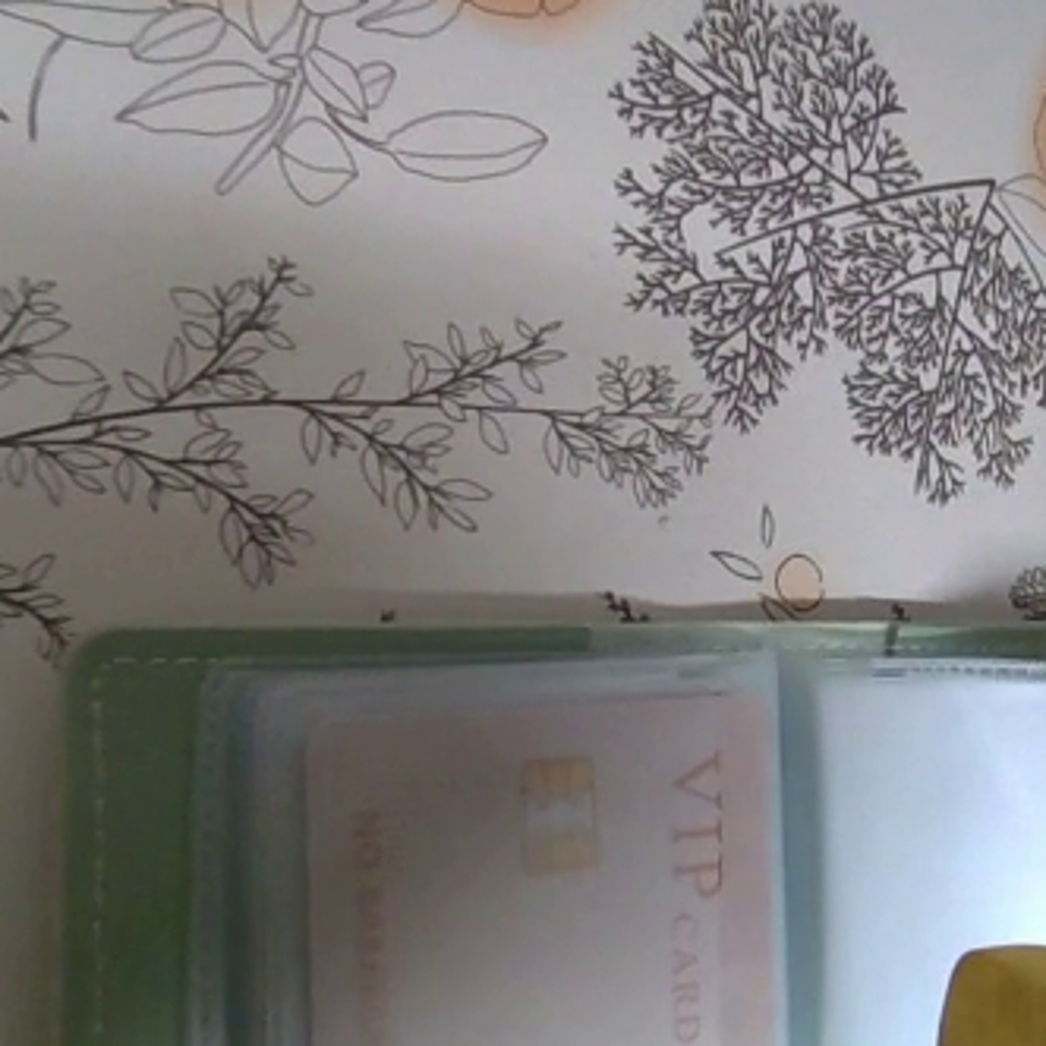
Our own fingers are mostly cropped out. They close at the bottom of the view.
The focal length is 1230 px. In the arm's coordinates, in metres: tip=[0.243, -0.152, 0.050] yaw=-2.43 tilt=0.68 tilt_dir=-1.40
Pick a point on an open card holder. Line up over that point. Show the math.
Open card holder: at (127, 987)
Going straight down, the gripper lands at: (297, 921)
Gap right in the picture ~ -0.016 m
Gap up in the picture ~ -0.006 m
Picture right, in the arm's axes = (cos(yaw), sin(yaw)) = (cos(-2.43), sin(-2.43)) = (-0.757, -0.653)
Picture up, in the arm's axes = (-sin(yaw), cos(yaw)) = (0.653, -0.757)
Move = gap right * picture right + gap up * picture up = -0.016 * (-0.757, -0.653) + (-0.006) * (0.653, -0.757) = (0.008, 0.015) m
Goal = tip + move = (0.243, -0.152) + (0.008, 0.015) = (0.251, -0.137) m
Length of the move = sqrt(0.008**2 + 0.015**2) = 0.017 m
Lined up already (within 0.02 m)? 0.017 < 0.02, so yes
